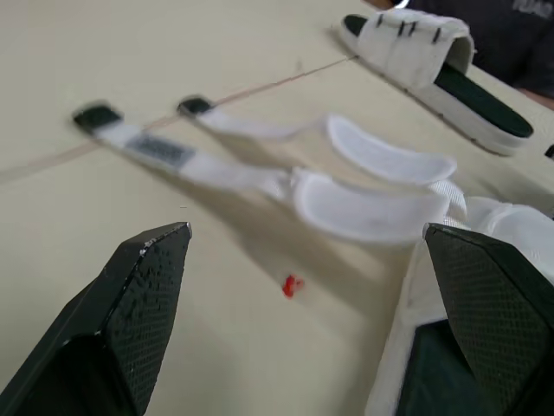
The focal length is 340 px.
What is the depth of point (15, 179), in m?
0.175
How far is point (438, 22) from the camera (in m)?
0.358
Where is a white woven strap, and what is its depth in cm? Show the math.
Position in the image: (407, 43)
Edges: (358, 38), (471, 61)
Span in the image = √((471 - 358)² + (61 - 38)²) = 115 px
True span ≈ 13.8 cm
Distance from the camera = focal length · true span / span in the image = 340 · 13.8 / 115 = 40.8 cm
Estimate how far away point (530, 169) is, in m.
0.366
